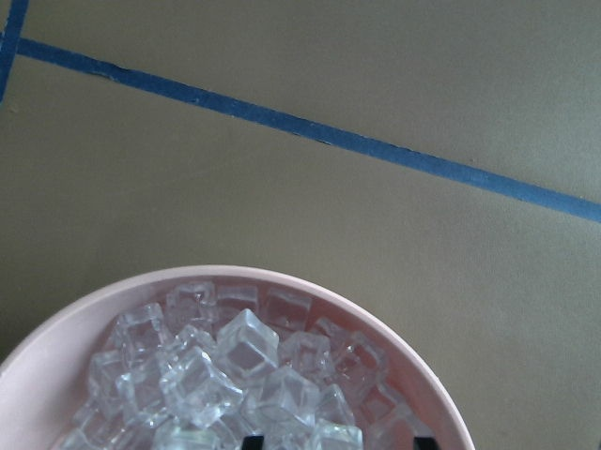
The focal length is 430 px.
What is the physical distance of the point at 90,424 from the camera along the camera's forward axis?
0.687 feet

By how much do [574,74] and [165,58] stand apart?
9.20 inches

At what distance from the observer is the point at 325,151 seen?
251 mm

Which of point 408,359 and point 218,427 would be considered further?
point 218,427

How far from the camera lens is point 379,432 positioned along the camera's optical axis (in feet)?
0.655

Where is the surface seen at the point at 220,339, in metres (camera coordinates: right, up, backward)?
(-0.036, -0.052, -0.194)

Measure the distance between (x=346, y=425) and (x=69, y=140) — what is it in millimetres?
216

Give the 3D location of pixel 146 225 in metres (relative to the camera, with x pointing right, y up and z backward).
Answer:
(-0.091, -0.001, -0.255)

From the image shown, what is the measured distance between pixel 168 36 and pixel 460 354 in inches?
9.90

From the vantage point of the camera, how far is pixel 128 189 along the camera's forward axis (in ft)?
0.833

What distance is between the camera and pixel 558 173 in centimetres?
24.9

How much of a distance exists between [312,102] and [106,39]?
4.88 inches

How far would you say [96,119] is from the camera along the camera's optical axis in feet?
0.827

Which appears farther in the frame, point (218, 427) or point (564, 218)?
point (564, 218)

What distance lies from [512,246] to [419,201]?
60mm

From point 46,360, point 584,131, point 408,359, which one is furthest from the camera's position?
point 584,131

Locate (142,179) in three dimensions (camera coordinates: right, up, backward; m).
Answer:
(-0.093, 0.026, -0.253)

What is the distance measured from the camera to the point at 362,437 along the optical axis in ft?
0.605

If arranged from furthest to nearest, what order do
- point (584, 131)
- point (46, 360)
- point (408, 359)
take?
point (584, 131), point (46, 360), point (408, 359)

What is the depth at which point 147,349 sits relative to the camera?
0.199 metres

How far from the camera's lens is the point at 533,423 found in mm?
257

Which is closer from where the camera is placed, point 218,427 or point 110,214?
point 218,427

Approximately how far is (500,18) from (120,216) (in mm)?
246
